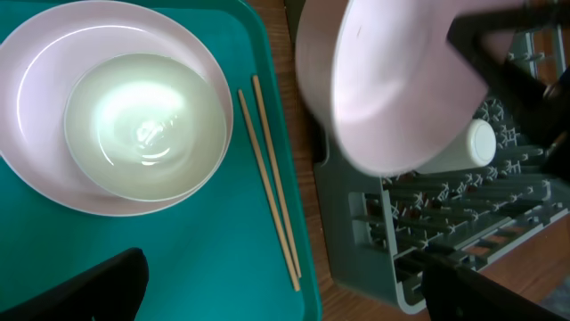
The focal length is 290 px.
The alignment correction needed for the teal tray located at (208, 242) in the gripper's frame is 7.8 centimeters left and 13.1 centimeters down.
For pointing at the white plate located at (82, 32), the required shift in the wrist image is up.
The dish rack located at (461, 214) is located 38.4 centimeters from the end effector's fingertips.
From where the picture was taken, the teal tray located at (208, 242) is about 29.5 centimeters away.
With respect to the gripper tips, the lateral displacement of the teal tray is 7.8 centimeters left.
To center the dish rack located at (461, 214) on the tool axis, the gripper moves 24.0 centimeters right and 16.5 centimeters down.
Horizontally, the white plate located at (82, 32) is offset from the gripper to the left.
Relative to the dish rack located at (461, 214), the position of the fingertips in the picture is lower.
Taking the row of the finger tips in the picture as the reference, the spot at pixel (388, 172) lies above it.
